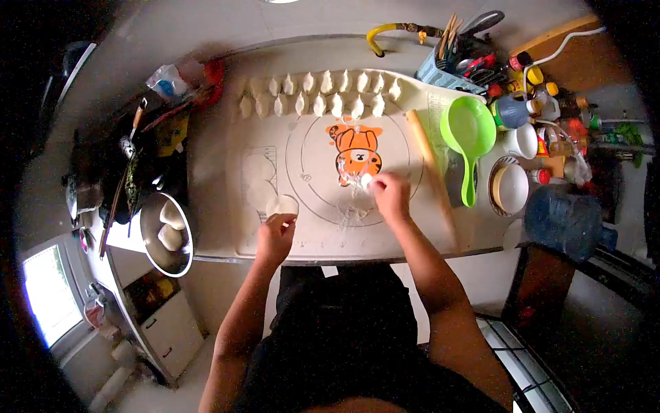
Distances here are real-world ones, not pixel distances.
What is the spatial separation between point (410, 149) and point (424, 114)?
10.5 centimetres

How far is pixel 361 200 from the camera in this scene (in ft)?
1.687

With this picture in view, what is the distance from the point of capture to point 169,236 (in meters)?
0.465

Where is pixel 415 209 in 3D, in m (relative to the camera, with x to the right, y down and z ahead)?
(0.191, -0.002, 0.511)

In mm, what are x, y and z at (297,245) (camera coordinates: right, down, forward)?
(-111, 90, 535)

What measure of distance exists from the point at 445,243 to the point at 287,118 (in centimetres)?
51.8

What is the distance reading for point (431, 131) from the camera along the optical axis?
0.476 metres

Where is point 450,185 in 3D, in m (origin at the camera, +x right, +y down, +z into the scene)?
(0.294, -0.065, 0.503)

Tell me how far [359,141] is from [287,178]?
0.196m

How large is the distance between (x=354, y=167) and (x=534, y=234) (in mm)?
672

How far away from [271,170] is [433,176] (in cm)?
41.0

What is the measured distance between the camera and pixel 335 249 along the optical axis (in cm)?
53.4

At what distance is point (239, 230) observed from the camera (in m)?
0.529

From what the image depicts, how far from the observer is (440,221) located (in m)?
0.504

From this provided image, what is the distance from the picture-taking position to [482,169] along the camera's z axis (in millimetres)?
493

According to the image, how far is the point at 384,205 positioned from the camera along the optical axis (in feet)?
1.379

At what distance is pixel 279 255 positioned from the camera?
382 millimetres
